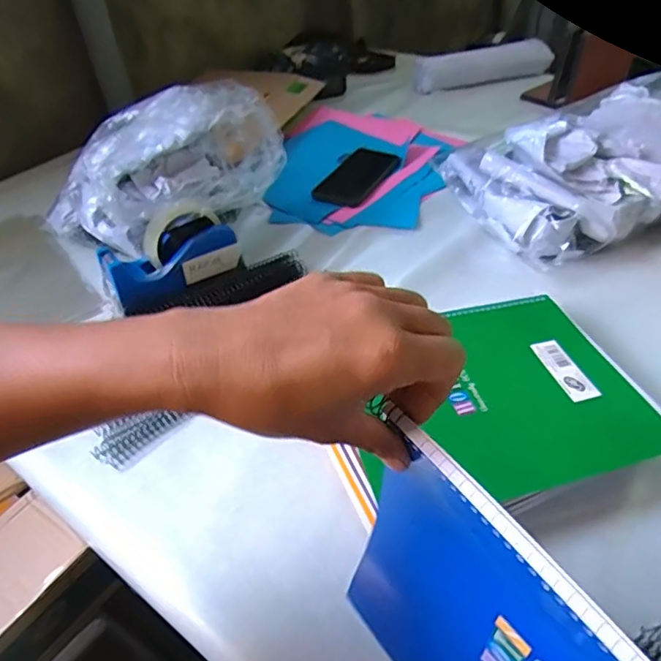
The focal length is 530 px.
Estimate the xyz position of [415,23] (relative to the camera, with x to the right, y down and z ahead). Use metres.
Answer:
(0.305, -1.100, 1.888)

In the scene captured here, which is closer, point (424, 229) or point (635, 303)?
point (635, 303)

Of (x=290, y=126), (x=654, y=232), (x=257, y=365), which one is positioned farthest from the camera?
(x=290, y=126)

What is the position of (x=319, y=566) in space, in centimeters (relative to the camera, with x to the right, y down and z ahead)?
(-0.9, 17.7, 39.7)

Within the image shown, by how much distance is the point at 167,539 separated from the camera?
430mm

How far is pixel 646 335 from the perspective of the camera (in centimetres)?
56.5

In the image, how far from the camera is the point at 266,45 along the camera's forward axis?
135.1 cm

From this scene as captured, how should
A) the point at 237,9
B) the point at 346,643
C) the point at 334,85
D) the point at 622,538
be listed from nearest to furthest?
the point at 346,643 < the point at 622,538 < the point at 334,85 < the point at 237,9

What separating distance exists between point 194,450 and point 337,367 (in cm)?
31.9

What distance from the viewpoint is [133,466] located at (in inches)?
18.88

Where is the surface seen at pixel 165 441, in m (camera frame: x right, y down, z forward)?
(-0.155, 0.104, 0.497)

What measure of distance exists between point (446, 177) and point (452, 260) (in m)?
0.163

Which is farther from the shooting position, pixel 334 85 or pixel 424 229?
pixel 334 85

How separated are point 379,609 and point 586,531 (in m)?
0.185

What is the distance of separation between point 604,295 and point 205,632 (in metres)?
0.535

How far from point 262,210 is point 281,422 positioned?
62.3 centimetres

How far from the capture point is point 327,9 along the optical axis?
143.4cm

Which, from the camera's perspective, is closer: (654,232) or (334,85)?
(654,232)

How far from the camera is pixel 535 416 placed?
445 mm

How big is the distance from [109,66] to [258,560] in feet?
3.471

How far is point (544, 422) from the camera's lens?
1.450 feet

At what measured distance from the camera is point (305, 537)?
16.32 inches

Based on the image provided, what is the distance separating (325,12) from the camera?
1.429 meters
